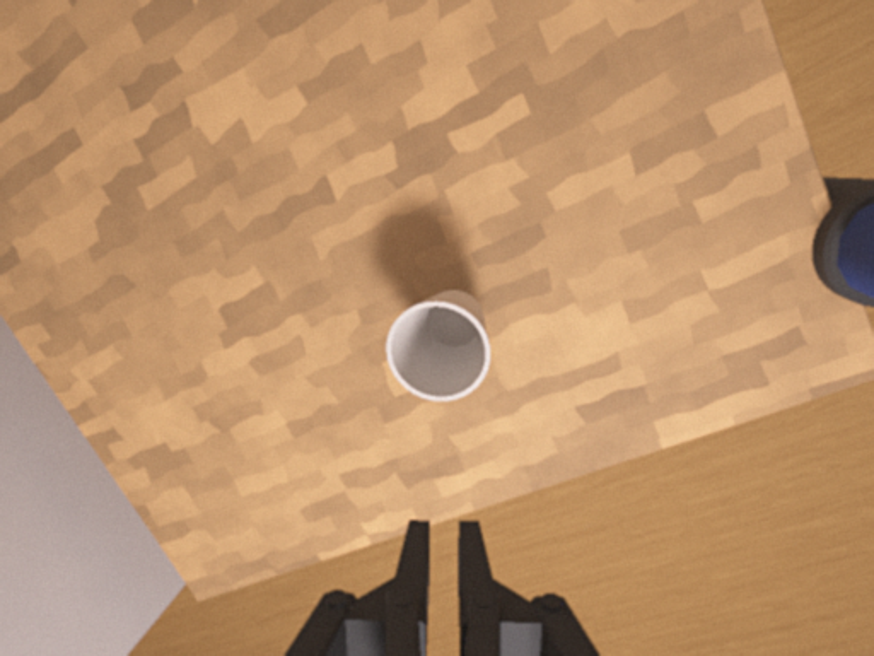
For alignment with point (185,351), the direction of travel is left.
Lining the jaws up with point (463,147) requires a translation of 0.5 inches right and 5.3 inches up.
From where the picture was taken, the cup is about 17.9 inches away.
